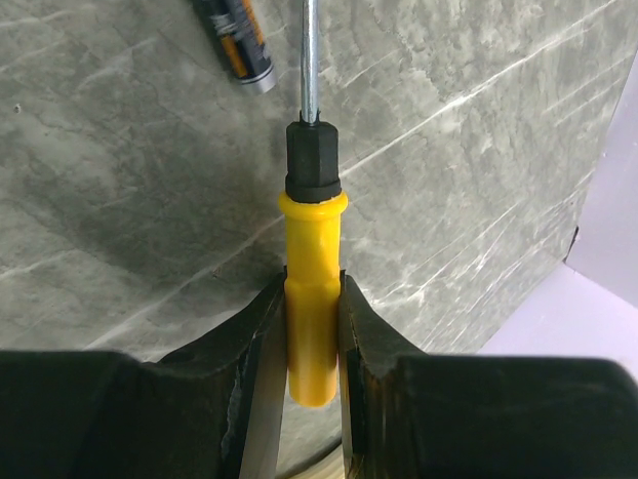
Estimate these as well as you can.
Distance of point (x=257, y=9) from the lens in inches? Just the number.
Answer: 3.5
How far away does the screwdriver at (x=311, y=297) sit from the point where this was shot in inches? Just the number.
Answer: 4.6
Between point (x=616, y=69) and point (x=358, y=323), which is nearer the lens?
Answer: point (x=358, y=323)
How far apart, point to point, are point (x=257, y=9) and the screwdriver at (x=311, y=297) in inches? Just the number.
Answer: 2.9
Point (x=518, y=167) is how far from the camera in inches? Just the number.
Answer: 9.0
